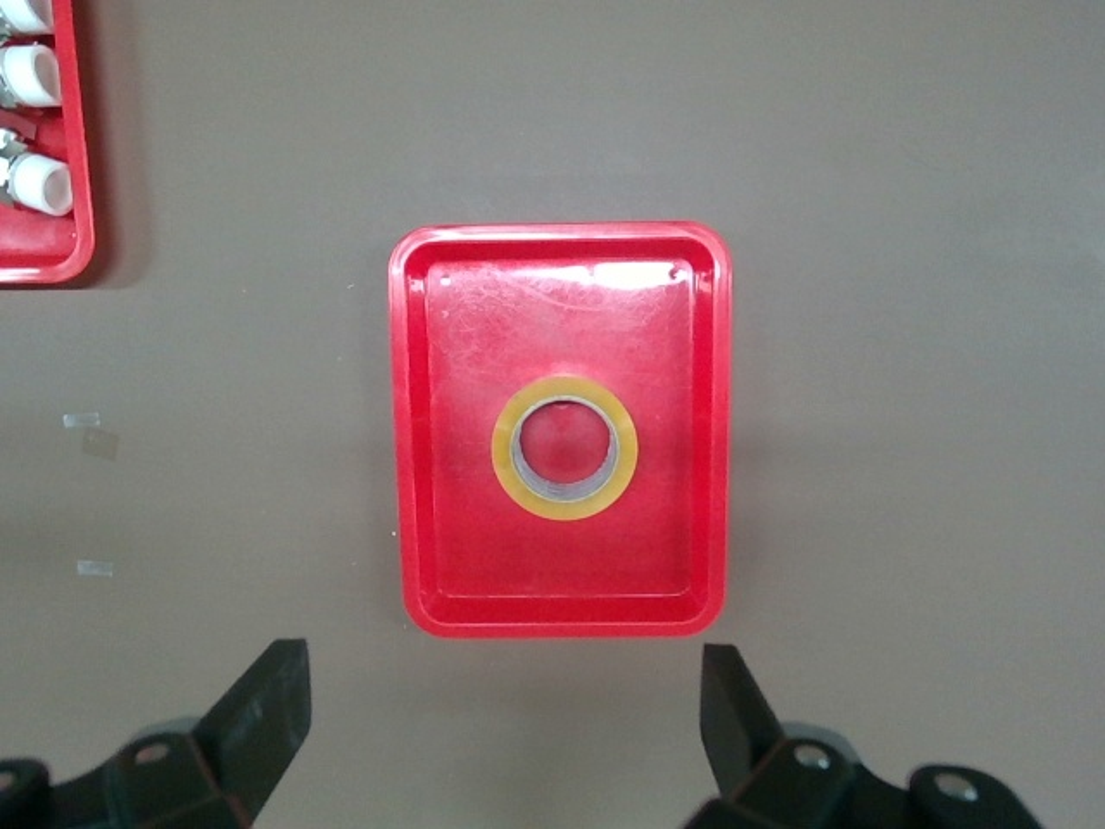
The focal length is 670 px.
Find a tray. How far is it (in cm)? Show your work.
Location: (449, 588)
Endpoints: (559, 224), (563, 635)
Size in pixels = √((563 − 559)² + (635 − 224)²) = 411 px
True size ≈ 33.0 cm
Distance = focal length × true size ÷ size in pixels = 670 × 33.0 ÷ 411 = 53.8 cm
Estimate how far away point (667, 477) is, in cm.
56.1
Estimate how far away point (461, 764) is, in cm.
59.9
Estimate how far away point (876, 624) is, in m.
0.575
